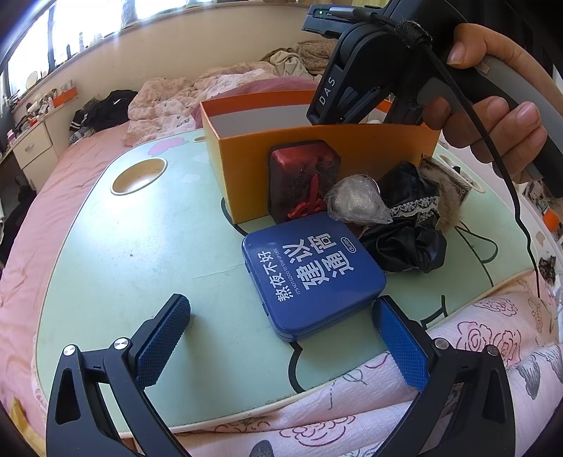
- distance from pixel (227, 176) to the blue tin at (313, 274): 7.9 centimeters.
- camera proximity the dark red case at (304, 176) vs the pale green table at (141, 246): The dark red case.
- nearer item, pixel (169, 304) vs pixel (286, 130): Pixel (169, 304).
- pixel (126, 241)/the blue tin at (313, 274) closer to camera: The blue tin at (313, 274).
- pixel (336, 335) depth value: 10.6 centimeters.
